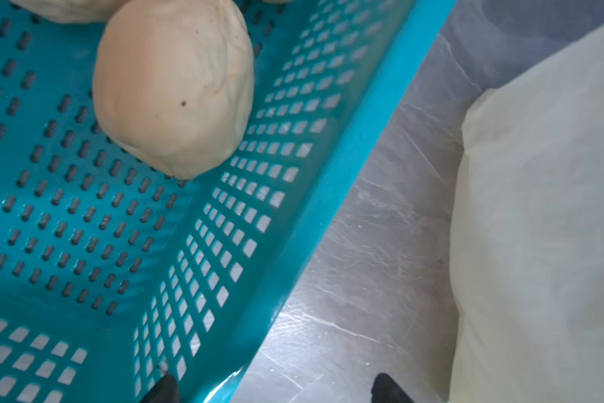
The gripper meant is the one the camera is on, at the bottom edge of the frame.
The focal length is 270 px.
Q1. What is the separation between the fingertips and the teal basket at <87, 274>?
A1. It measures 144 mm.

